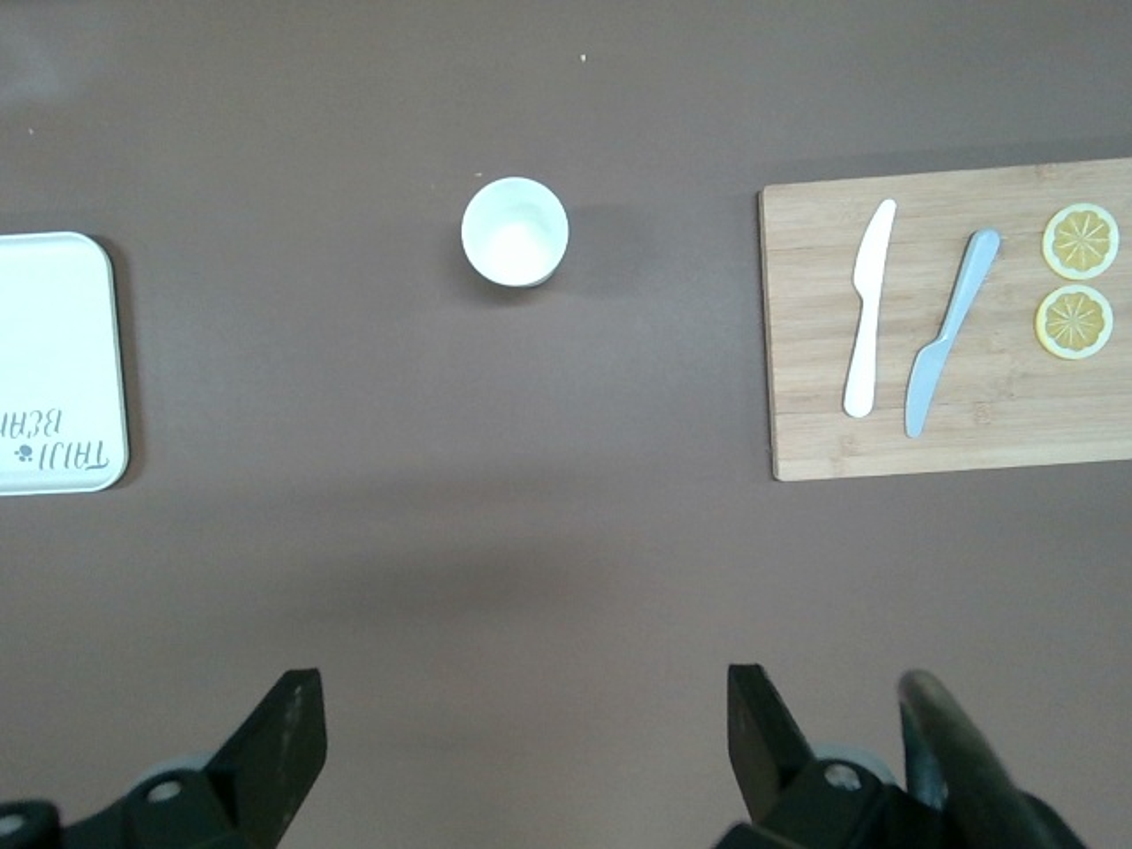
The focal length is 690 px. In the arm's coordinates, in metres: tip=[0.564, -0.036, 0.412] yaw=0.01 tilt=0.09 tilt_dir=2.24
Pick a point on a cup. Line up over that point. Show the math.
Cup: at (517, 229)
Going straight down, the gripper lands at: (580, 475)
Offset right in the image: about -0.048 m
Offset up in the image: about 0.202 m
Image right, in the arm's axes = (cos(yaw), sin(yaw)) = (cos(0.01), sin(0.01)) = (1.000, 0.010)
Image up, in the arm's axes = (-sin(yaw), cos(yaw)) = (-0.010, 1.000)
Move = offset right * image right + offset up * image up = -0.048 * (1.000, 0.010) + 0.202 * (-0.010, 1.000) = (-0.050, 0.202) m
New position = tip + move = (0.564, -0.036) + (-0.050, 0.202) = (0.514, 0.166) m
Length of the move = sqrt((-0.050)^2 + 0.202^2) = 0.208 m
Already lined up (within 0.02 m)? 0.208 >= 0.02, so no
